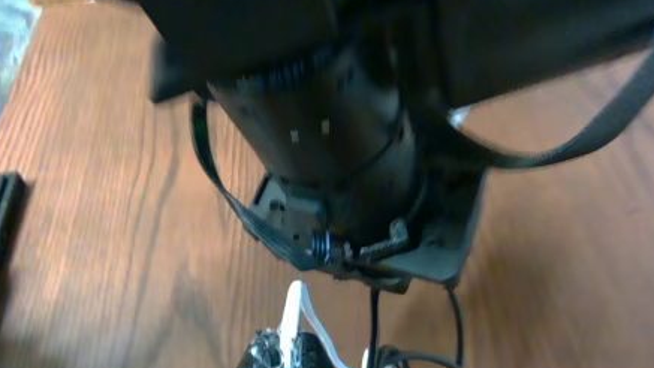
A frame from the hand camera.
**The spot at 454,253 or the spot at 578,193, which one's closer?
[A] the spot at 454,253
[B] the spot at 578,193**
[A] the spot at 454,253

**98 cm: is the spot at 283,299 farther than that from the camera?
[A] Yes
[B] No**
[B] No

**closer to camera: the spot at 349,172 or the spot at 485,247?
[A] the spot at 349,172
[B] the spot at 485,247**
[A] the spot at 349,172

**What's the camera depth reading for the spot at 542,310?
[A] 41 cm
[B] 79 cm**
[A] 41 cm

